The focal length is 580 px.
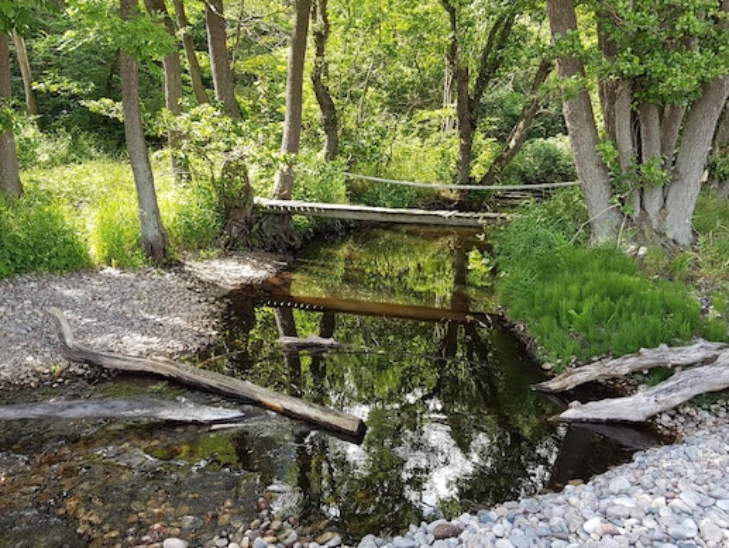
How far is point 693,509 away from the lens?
2859 mm

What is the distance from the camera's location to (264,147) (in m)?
8.25

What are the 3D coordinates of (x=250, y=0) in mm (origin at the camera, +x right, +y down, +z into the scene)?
(-2827, -6772, 14175)

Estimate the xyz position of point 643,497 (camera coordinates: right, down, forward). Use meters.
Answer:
(1.44, 1.16, 3.02)

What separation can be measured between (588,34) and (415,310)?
4.17 meters

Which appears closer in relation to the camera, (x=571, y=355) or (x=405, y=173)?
(x=571, y=355)

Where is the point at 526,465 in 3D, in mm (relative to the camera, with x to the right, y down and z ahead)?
(1080, 1275, 3888)

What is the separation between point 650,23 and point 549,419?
12.8 feet

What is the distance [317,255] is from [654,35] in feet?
20.0

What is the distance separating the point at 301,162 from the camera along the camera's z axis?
882cm

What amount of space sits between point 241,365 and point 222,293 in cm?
218

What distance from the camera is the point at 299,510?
3.39m

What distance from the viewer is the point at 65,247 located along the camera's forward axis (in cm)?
674

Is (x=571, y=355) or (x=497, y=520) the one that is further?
(x=571, y=355)

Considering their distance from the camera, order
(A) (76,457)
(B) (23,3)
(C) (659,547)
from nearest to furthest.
1. (C) (659,547)
2. (A) (76,457)
3. (B) (23,3)

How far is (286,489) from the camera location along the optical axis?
3572 mm

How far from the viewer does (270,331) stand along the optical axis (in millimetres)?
6350

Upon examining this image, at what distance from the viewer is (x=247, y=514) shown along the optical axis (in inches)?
130

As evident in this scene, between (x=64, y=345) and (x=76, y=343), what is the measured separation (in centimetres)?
11

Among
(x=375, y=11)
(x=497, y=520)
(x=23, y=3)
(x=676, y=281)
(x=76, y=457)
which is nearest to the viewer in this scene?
(x=497, y=520)

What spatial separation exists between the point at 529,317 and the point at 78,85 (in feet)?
23.9

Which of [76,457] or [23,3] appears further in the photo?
[23,3]

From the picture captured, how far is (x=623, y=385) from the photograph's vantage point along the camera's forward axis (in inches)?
193
